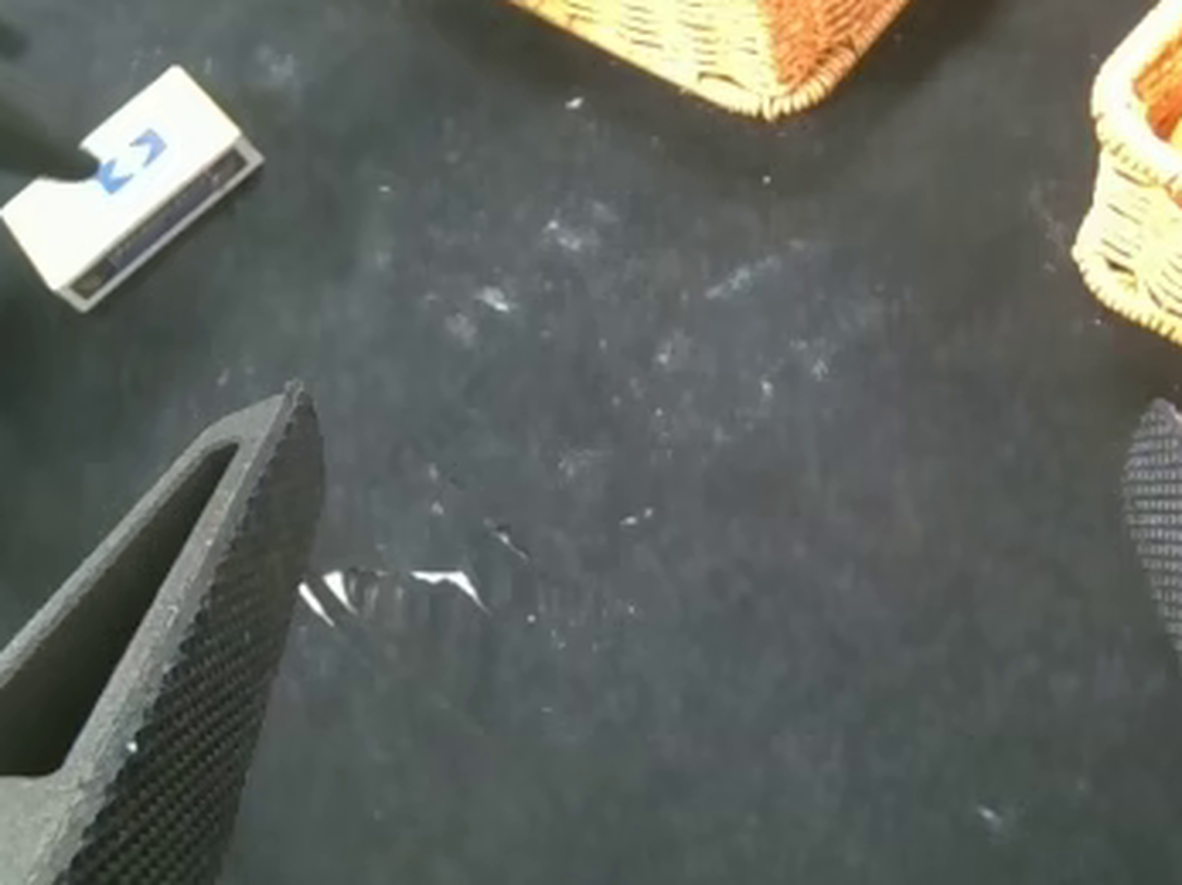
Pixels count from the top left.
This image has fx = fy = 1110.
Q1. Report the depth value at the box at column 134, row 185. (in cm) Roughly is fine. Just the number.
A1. 45

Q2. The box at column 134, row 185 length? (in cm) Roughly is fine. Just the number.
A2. 10

